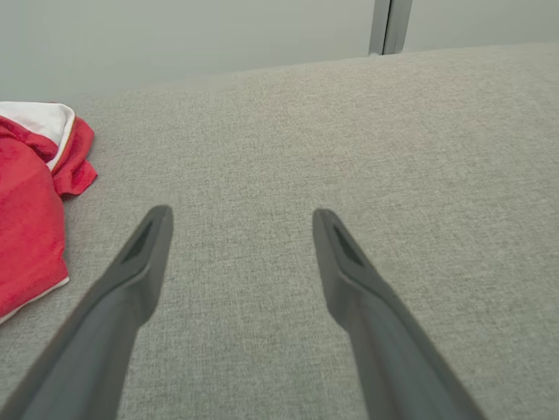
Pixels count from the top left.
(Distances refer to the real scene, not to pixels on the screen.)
line length the spot at pixel [252, 292] to the spot at pixel [550, 305]	13.3 centimetres.
camera range to the spot at pixel [524, 173]	23.1 centimetres.
camera depth of the spot at pixel [43, 190]	19.0 centimetres.
3D dist the spot at pixel [524, 173] to the spot at pixel [524, 381]	13.2 centimetres.
the spot at pixel [380, 308] → the spot at pixel [60, 299] length	16.4 centimetres.
the spot at pixel [252, 292] distance to camera	17.2 centimetres.
viewer distance to the spot at pixel [550, 305]	17.0 centimetres.
